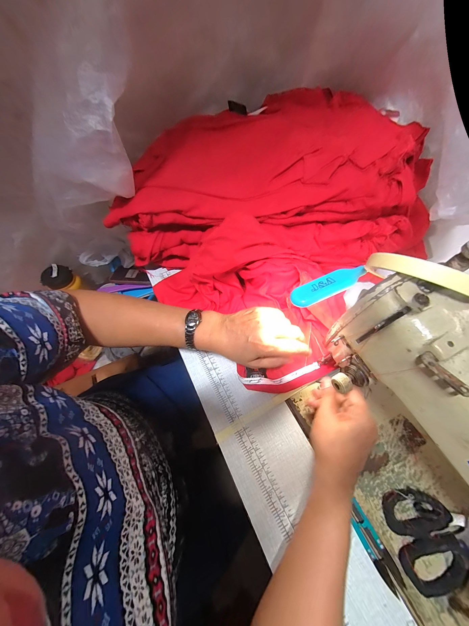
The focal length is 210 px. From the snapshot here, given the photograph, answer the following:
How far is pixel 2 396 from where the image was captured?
0.585ft

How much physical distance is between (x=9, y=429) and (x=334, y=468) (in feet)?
1.00

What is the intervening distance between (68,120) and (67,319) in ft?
0.78

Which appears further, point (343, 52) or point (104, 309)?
point (343, 52)

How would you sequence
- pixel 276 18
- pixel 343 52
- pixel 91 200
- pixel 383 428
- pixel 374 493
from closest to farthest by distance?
pixel 374 493
pixel 383 428
pixel 91 200
pixel 343 52
pixel 276 18

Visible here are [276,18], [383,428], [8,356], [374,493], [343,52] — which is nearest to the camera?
[8,356]

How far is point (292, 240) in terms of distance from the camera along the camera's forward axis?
38.5 centimetres

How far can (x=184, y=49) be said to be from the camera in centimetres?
42.1

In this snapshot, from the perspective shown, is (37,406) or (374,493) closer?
(37,406)

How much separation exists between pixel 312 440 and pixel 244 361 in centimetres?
12.7

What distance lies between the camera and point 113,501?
0.634ft

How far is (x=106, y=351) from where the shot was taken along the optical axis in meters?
0.69

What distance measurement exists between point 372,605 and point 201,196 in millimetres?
579

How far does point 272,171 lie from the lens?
358 millimetres

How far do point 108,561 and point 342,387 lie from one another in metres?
0.26

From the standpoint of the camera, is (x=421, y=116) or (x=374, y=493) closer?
(x=374, y=493)

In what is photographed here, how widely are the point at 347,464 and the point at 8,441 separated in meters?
0.32

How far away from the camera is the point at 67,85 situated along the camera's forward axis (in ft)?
0.81

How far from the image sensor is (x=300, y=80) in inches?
17.58

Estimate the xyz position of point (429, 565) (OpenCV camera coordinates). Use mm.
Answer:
(227, 293, 247)

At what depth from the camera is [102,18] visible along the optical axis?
255mm

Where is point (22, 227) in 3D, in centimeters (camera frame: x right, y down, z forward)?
(-49.5, -19.8, 49.5)

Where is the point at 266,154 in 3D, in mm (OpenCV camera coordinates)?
(55, -274, 369)
